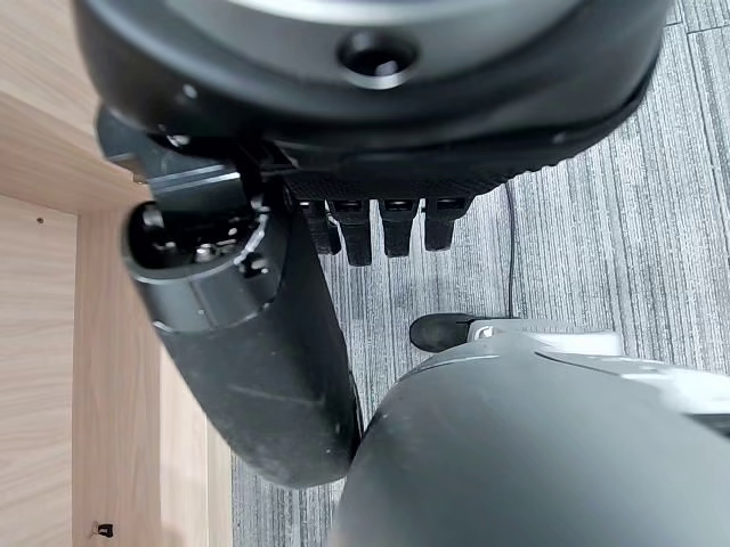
### Does the spot at pixel (201, 307) lie farther from the camera than the spot at pixel (687, 38)?
No.

### Tell me if the spot at pixel (163, 164) is beyond 9 centimetres from the camera.
No.

### Estimate the distance from the camera to the spot at pixel (14, 82). I need it in centimeters.
Approx. 33.6 centimetres.

### ok so the spot at pixel (608, 176) and the spot at pixel (78, 65), which one is further away from the camera in this shot
The spot at pixel (608, 176).

### What distance is the spot at pixel (541, 313) from the camera at in centimeters?
Approx. 55.1 centimetres.

